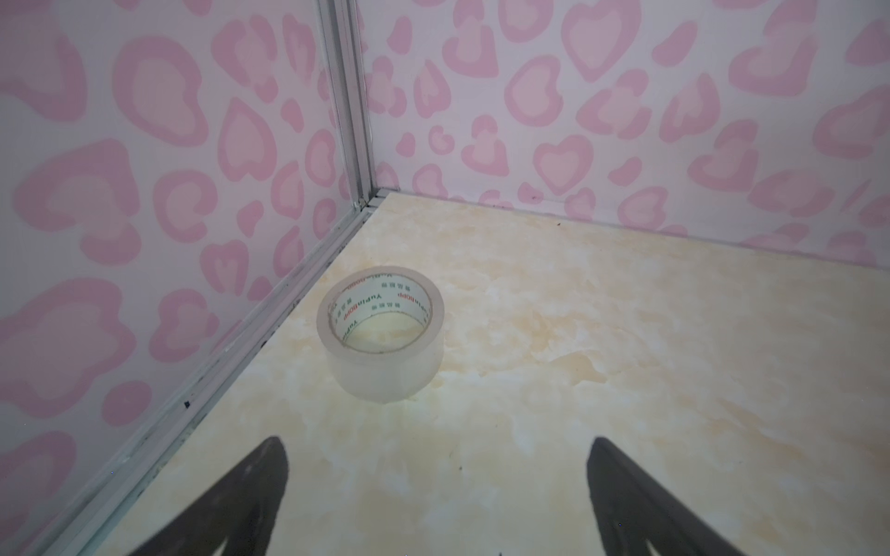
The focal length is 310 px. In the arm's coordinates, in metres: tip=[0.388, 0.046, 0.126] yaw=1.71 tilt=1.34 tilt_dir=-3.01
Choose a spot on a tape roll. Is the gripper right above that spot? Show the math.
Tape roll: at (381, 377)
Going straight down, the gripper lands: below the picture
Gap right in the picture: about -0.033 m
Gap up in the picture: about 0.084 m
Picture right, in the arm's axes = (cos(yaw), sin(yaw)) = (cos(1.71), sin(1.71)) = (-0.139, 0.990)
Picture up, in the arm's axes = (-sin(yaw), cos(yaw)) = (-0.990, -0.139)
Move = gap right * picture right + gap up * picture up = -0.033 * (-0.139, 0.990) + 0.084 * (-0.990, -0.139) = (-0.079, -0.044) m
Goal = tip + move = (0.388, 0.046) + (-0.079, -0.044) = (0.309, 0.002) m
Distance to move = sqrt((-0.079)^2 + (-0.044)^2) = 0.090 m
Lined up (within 0.02 m)? 0.090 >= 0.02, so no
